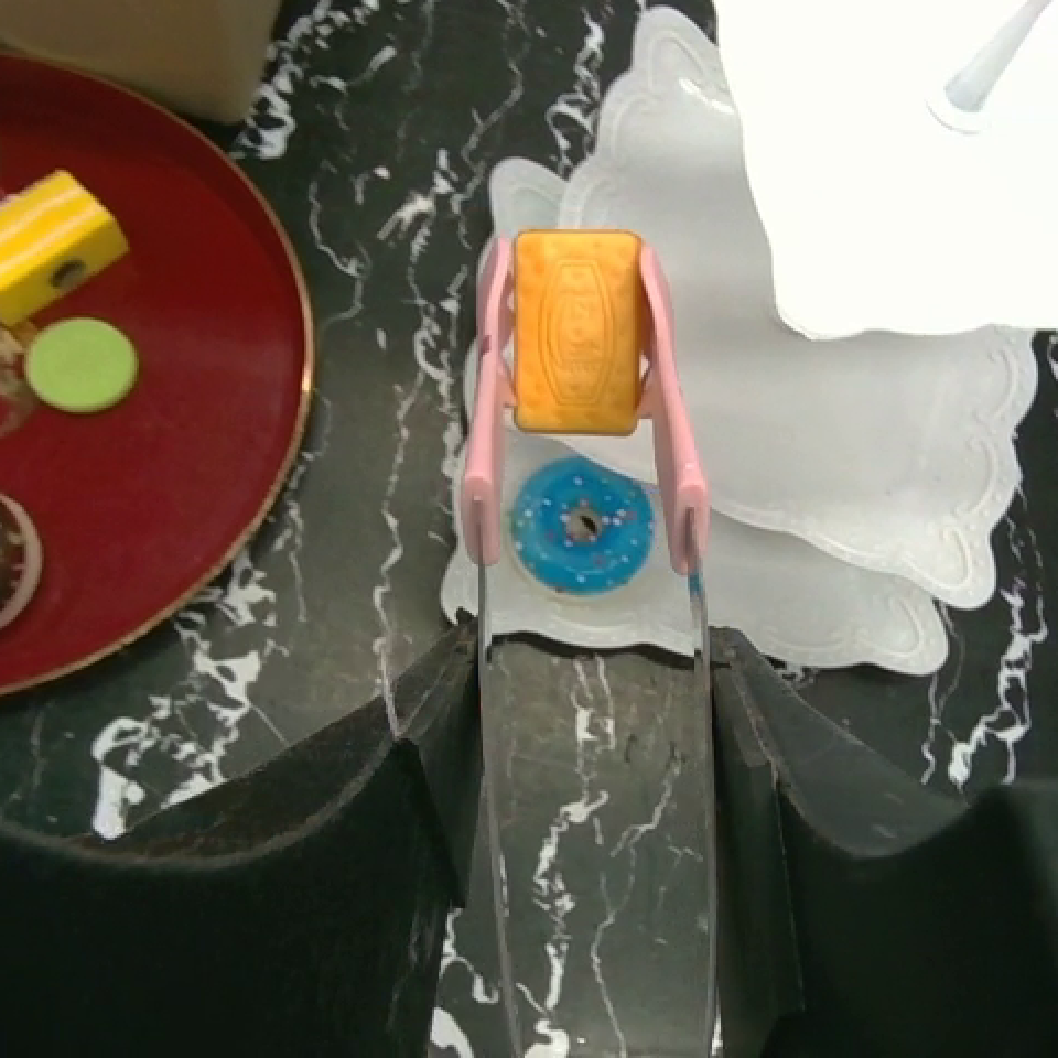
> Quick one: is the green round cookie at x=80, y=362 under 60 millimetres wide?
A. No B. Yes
B. Yes
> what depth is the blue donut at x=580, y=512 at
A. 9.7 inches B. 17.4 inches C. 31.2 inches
B. 17.4 inches
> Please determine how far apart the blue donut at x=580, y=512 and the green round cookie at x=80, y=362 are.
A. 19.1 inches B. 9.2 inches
B. 9.2 inches
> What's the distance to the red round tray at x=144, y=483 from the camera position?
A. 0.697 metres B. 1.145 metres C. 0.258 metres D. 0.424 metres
D. 0.424 metres
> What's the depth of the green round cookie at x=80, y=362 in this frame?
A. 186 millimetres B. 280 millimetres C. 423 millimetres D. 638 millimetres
C. 423 millimetres
